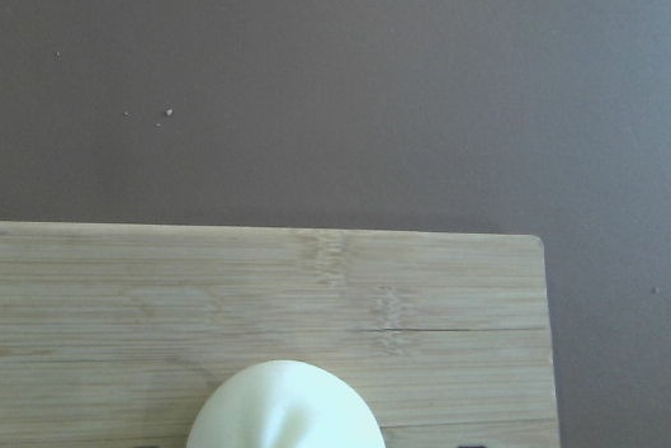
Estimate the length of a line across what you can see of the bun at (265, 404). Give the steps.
Physical size ≈ 4.9 cm
Edges: (204, 404), (367, 404)
Size in pixels = 367 - 204 = 163 px
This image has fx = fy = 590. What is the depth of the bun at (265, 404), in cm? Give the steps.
Depth = focal length · physical size / size in pixels = 590 · 4.9 / 163 = 17.7 cm
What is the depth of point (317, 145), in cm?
23.1
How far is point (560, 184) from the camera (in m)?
0.251
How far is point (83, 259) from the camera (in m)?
0.188
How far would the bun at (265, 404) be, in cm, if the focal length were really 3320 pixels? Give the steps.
Depth = focal length · physical size / size in pixels = 3320 · 4.9 / 163 = 99.8 cm
